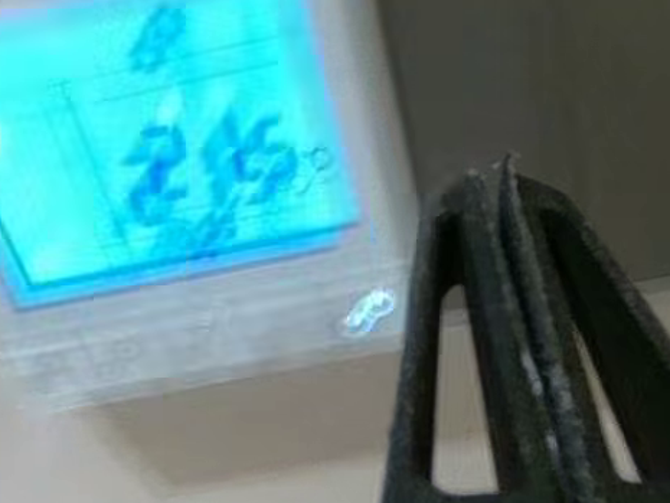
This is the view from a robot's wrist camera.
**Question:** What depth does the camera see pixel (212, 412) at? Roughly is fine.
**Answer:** 22 cm.

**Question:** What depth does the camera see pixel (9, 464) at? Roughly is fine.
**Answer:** 22 cm.

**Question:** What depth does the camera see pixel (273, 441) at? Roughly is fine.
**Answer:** 22 cm.

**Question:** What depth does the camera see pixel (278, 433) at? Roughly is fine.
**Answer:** 22 cm.

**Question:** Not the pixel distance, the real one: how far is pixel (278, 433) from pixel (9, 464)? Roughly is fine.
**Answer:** 6 cm.

